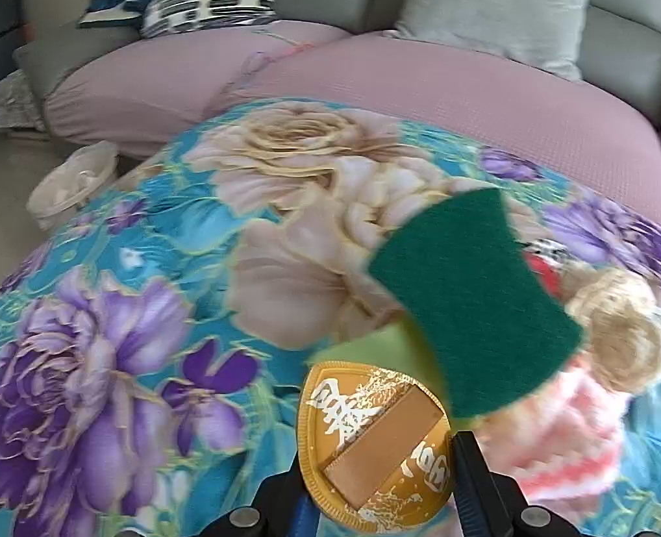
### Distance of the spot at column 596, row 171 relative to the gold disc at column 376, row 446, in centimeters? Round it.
Around 46 cm.

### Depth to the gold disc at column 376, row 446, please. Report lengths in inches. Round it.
Around 4 in.

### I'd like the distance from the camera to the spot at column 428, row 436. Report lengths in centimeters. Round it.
Around 10 cm.

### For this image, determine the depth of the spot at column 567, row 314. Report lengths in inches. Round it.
Around 6 in.

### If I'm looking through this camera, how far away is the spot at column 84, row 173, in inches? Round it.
Around 31 in.

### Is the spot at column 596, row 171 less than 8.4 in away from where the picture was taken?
No.

